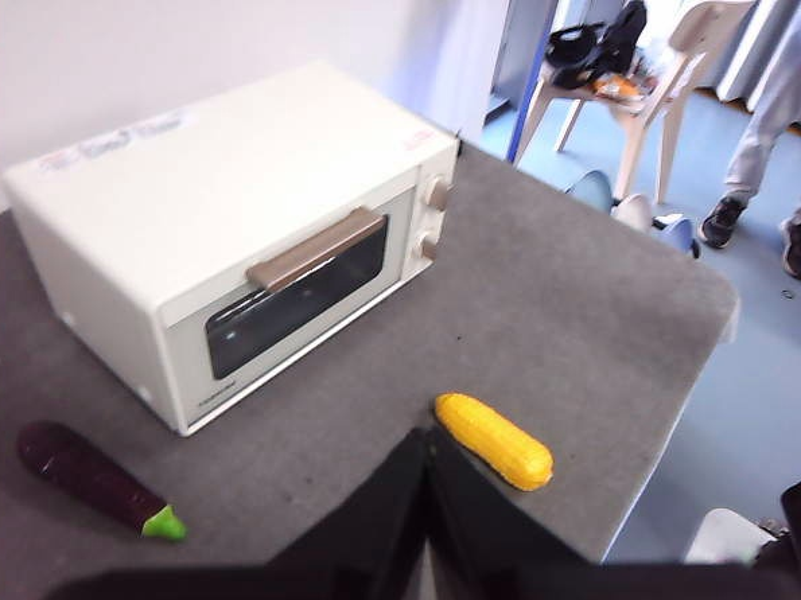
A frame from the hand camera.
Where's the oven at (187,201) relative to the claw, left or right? Left, no doubt.
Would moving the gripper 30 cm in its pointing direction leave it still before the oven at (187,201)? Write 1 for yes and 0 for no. 1
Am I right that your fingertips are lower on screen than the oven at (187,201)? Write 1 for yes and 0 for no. 1.
